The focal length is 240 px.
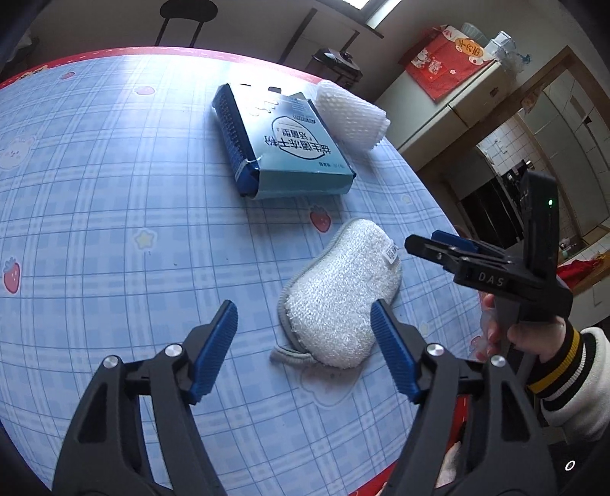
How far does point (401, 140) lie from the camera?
1395 millimetres

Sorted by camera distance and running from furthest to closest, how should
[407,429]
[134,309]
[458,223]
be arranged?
[458,223], [407,429], [134,309]

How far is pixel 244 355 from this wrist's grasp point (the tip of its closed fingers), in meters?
0.060

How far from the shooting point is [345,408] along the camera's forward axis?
6.23 inches

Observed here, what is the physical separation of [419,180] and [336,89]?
0.655ft

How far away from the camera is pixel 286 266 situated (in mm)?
192

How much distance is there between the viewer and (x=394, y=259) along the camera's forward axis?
233mm

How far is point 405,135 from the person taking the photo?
1.357 metres

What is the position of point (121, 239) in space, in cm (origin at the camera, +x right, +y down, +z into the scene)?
(-13.3, -0.4, 13.1)

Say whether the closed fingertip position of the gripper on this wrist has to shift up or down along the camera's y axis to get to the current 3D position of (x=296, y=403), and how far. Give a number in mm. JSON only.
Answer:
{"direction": "down", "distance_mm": 81}

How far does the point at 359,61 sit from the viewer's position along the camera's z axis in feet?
3.935

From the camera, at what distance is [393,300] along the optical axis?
0.776 ft

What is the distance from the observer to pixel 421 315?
0.251 m

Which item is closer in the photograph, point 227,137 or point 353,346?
point 353,346

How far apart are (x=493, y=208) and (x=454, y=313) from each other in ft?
10.375

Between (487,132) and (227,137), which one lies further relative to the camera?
(487,132)

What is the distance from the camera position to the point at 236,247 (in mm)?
177

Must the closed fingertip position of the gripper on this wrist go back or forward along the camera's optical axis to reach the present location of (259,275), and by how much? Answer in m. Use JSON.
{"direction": "forward", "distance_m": 0.046}

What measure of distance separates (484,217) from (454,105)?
217.9 centimetres

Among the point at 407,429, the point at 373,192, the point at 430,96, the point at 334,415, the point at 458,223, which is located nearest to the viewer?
the point at 334,415

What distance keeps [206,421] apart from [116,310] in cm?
9.2

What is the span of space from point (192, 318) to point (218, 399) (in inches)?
2.28

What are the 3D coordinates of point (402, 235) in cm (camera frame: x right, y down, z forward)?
(13.0, -1.3, 29.6)

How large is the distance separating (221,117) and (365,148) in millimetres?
219

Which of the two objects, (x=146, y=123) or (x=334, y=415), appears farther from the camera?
(x=146, y=123)

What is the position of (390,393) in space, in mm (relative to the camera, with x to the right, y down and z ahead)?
(83, 143, 184)

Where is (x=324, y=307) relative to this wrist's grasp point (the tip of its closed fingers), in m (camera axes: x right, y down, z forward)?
(0.014, 0.011, 0.039)
